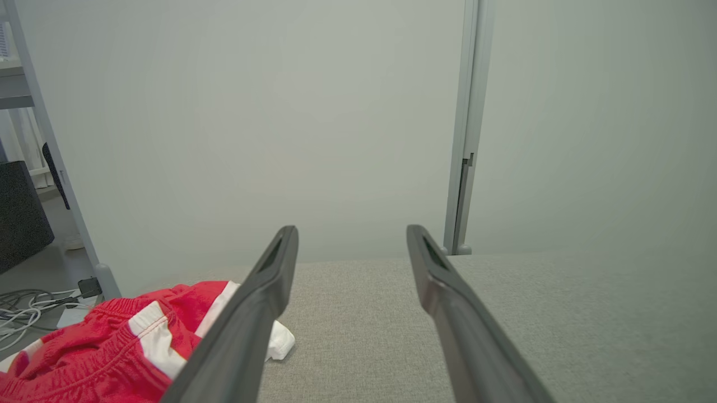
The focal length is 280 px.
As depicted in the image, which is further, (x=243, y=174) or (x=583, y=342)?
(x=243, y=174)

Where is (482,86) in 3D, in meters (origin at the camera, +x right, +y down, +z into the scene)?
(0.292, -0.257, 0.639)

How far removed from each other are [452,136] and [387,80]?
0.206 meters

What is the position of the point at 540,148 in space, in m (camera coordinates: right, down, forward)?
(0.466, -0.121, 0.693)

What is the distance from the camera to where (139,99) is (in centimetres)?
59.9

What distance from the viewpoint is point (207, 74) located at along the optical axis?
0.592 m

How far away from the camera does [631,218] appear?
30.14 inches

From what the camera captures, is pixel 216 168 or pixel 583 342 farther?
pixel 216 168

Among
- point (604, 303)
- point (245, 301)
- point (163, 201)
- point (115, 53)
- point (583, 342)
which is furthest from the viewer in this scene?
point (163, 201)

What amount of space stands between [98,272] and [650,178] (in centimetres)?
155.0

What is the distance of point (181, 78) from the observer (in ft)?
1.938

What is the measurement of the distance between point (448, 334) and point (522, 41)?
754mm

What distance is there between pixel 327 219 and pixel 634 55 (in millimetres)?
851

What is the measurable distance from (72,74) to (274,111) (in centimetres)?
44.8

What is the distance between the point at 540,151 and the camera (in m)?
0.696

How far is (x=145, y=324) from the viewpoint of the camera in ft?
0.620

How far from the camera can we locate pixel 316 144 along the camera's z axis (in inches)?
25.87

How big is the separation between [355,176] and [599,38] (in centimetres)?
65.6

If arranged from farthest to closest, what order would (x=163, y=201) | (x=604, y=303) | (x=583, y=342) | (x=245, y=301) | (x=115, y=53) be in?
(x=163, y=201) > (x=115, y=53) > (x=604, y=303) > (x=583, y=342) > (x=245, y=301)

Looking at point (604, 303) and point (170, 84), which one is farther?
point (170, 84)

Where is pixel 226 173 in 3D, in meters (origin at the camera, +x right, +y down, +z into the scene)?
(-0.317, -0.054, 0.668)

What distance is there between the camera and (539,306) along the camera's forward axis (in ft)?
1.087

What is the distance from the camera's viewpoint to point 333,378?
0.250 m
